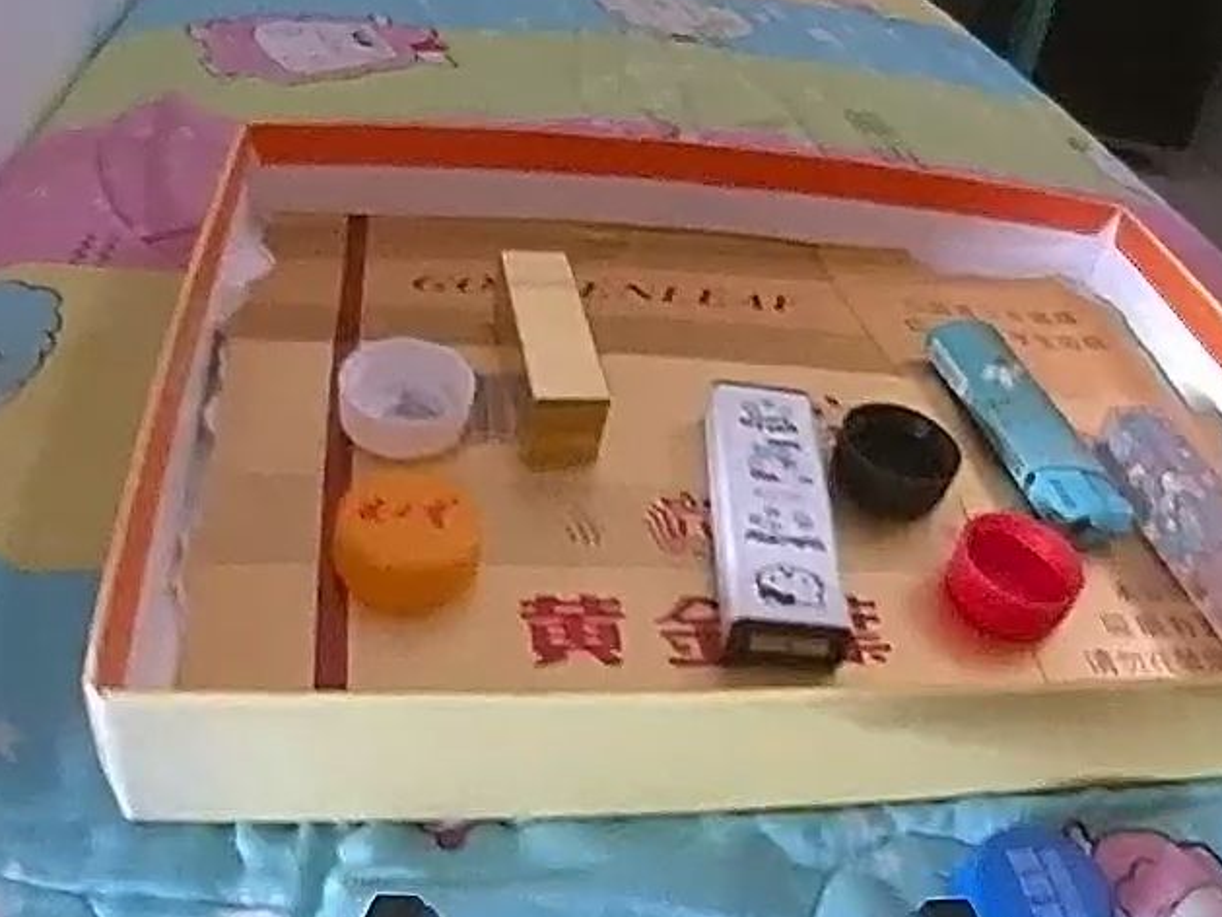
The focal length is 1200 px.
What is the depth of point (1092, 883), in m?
0.20
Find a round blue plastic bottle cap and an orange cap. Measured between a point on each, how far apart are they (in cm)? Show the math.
Round blue plastic bottle cap: at (1044, 902), depth ≈ 19.6 cm
Orange cap: at (407, 525), depth ≈ 23.2 cm
Gap across the image ≈ 13.4 cm
Depth gap = 23.2 - 19.6 = 3.6 cm
Total distance = √(gap across the image² + depth gap²) = √(13.4² + 3.6²) = 13.9 cm
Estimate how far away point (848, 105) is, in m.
0.52
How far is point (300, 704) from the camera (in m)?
0.17
